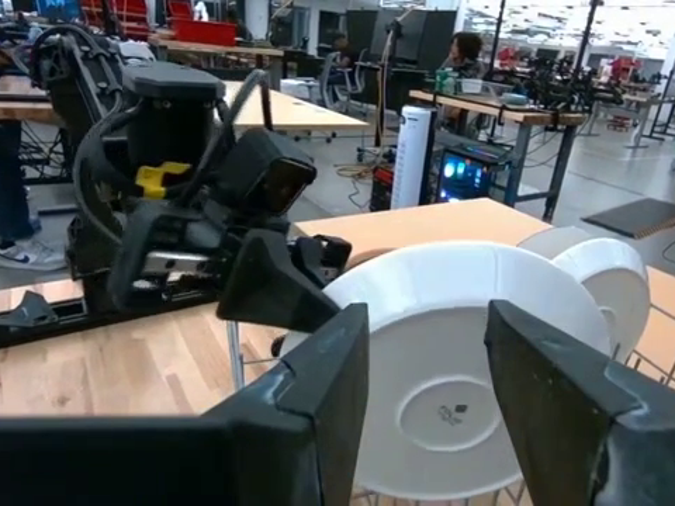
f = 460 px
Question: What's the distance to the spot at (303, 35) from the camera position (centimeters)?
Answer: Roughly 556.4cm.

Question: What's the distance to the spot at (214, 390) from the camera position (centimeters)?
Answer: Roughly 63.5cm.

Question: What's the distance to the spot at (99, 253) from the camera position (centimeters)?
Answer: Roughly 69.3cm.

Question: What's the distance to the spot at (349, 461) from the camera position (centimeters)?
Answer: Roughly 9.2cm.

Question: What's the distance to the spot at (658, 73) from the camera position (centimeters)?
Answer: Roughly 538.5cm.

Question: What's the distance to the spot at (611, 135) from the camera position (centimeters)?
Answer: Roughly 594.5cm.

